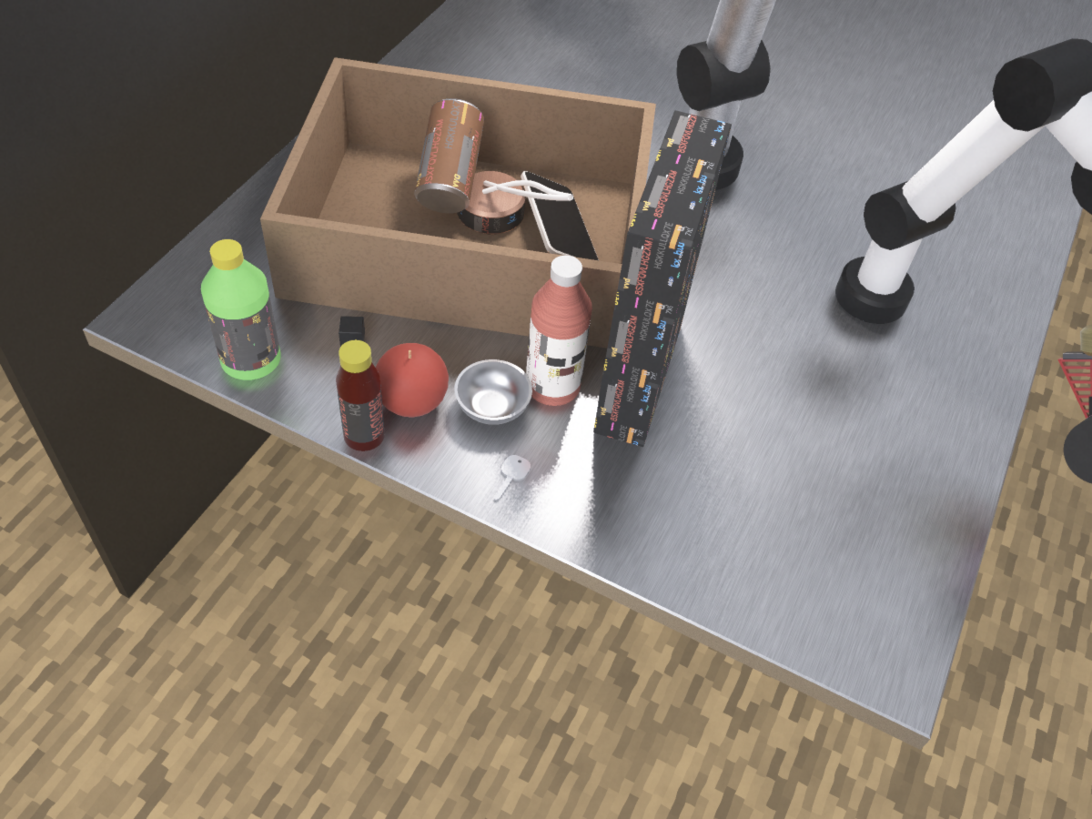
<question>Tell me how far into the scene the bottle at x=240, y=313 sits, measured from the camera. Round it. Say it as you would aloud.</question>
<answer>one hundred six centimetres</answer>
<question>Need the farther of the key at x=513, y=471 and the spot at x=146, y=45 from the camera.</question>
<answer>the spot at x=146, y=45</answer>
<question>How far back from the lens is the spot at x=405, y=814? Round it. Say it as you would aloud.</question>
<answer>one hundred sixty-one centimetres</answer>
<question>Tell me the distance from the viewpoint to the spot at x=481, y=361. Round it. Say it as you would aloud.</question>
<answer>one hundred fourteen centimetres</answer>
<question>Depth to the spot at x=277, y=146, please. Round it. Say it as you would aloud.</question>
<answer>one hundred sixty-five centimetres</answer>
